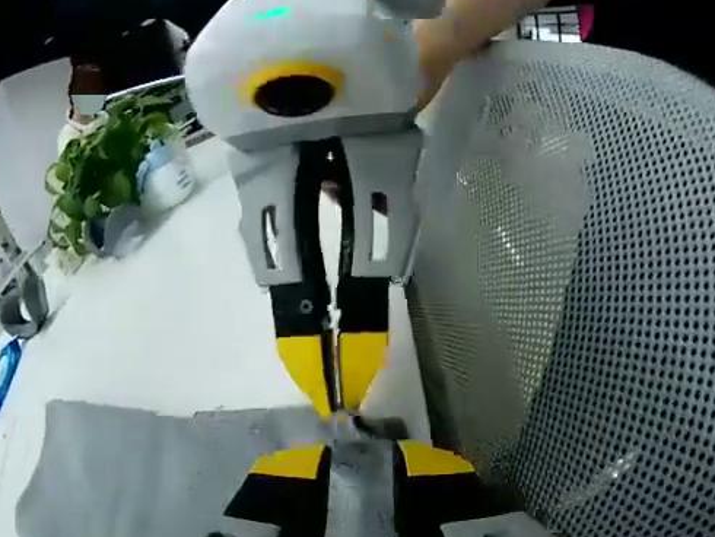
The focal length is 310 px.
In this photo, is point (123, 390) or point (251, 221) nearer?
point (251, 221)

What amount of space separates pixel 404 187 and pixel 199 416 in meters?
0.195

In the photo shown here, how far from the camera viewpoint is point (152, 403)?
0.629 feet

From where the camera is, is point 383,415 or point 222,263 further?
point 222,263

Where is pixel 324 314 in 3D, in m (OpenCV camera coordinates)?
(-0.015, 0.020, 0.135)

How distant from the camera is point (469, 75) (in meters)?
0.184

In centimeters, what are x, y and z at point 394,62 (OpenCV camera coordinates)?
(0.9, -5.8, 7.1)

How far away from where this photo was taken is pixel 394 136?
0.118m

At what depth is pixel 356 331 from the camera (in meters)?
0.130

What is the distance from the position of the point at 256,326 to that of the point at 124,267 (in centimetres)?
36.4

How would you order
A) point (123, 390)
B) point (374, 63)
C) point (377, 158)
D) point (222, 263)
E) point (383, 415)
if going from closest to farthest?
point (374, 63)
point (377, 158)
point (383, 415)
point (123, 390)
point (222, 263)

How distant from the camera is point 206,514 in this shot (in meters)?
0.120

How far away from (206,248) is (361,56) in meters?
0.369

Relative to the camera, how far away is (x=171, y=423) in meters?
0.174

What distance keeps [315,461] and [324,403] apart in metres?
0.046

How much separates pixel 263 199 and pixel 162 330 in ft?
0.735

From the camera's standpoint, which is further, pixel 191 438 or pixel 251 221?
pixel 191 438

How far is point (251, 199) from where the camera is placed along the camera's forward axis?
12.9 centimetres

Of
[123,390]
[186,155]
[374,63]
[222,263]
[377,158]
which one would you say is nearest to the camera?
[374,63]

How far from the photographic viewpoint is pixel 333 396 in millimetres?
138

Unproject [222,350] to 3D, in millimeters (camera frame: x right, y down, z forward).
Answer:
(-110, 64, 226)

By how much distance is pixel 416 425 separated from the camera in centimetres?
15.4

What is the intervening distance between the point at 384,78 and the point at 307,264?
0.272ft
